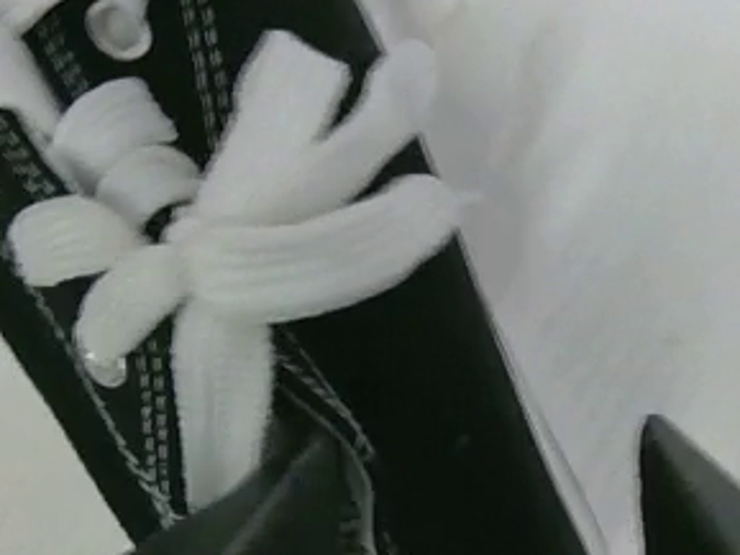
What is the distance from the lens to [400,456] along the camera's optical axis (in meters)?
0.14

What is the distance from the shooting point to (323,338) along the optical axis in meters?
0.14

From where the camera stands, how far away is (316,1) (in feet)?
0.47

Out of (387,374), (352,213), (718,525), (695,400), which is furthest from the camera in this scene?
(695,400)

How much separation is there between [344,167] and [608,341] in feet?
0.28

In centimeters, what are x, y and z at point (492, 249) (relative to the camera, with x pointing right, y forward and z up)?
(2.4, 18.9, 0.5)

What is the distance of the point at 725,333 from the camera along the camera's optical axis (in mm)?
184

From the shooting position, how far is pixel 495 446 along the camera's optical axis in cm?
15.1

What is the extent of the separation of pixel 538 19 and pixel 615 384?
0.07 m

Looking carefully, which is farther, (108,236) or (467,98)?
(467,98)

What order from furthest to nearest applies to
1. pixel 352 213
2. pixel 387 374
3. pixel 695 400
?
pixel 695 400
pixel 387 374
pixel 352 213

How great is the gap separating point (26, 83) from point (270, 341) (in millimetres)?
46

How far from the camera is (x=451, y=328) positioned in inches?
5.82

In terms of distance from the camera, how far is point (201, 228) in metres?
0.11

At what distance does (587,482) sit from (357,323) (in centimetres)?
7.4

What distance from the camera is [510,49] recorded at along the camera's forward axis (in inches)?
7.33

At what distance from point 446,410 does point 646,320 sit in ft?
0.19

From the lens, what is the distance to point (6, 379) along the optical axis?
0.669 feet

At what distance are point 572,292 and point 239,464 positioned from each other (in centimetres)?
8.9

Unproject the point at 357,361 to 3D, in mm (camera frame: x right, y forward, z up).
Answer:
(-1, 139, -12)

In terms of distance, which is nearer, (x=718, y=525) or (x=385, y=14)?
(x=718, y=525)

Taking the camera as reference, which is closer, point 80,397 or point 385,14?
point 80,397

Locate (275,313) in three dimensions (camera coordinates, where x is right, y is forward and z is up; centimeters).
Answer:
(-1.0, 11.3, -0.4)
